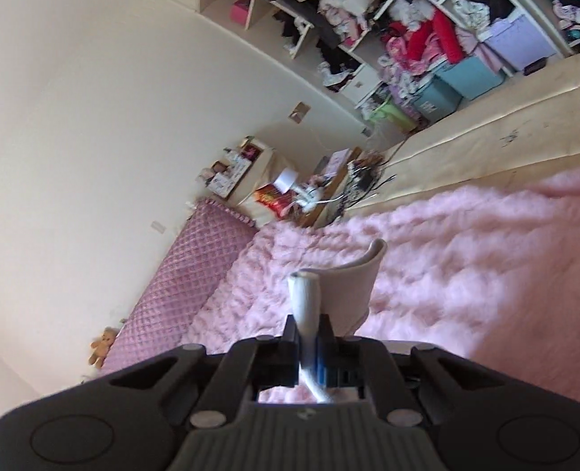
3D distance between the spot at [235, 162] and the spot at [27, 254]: 173.0 centimetres
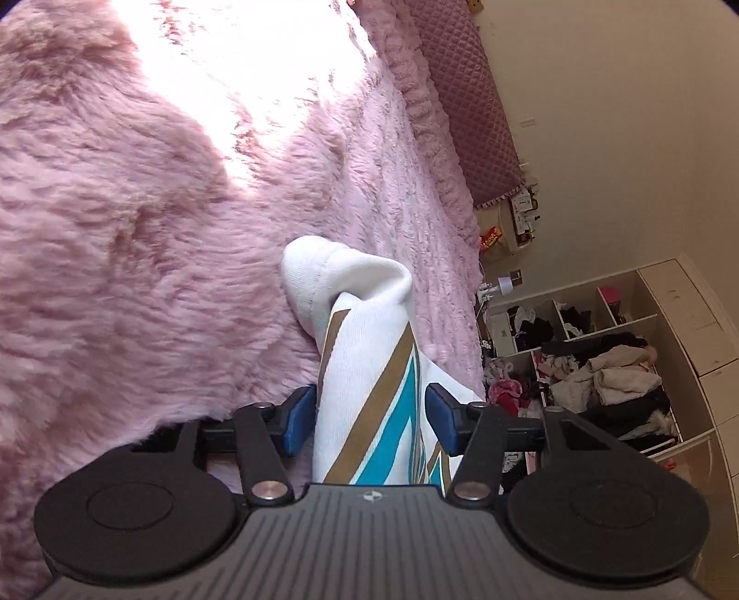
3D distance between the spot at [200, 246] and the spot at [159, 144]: 3.6 centimetres
